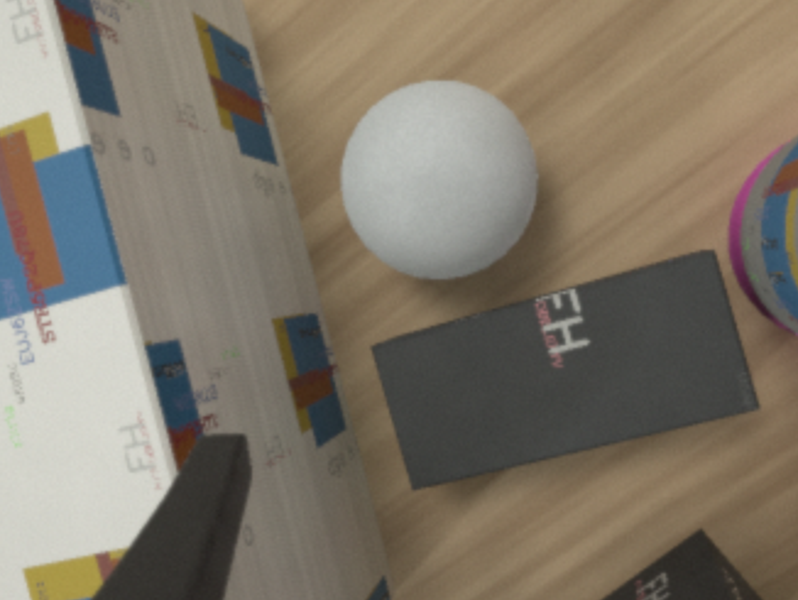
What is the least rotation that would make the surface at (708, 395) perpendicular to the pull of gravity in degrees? 0
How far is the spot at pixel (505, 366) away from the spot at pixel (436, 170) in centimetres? 4.2
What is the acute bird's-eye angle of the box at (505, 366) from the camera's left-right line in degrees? 17
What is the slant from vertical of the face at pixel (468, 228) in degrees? 47
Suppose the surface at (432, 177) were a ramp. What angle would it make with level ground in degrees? 8
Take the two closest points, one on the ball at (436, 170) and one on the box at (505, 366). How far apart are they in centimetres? 0.9
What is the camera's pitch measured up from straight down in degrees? 14
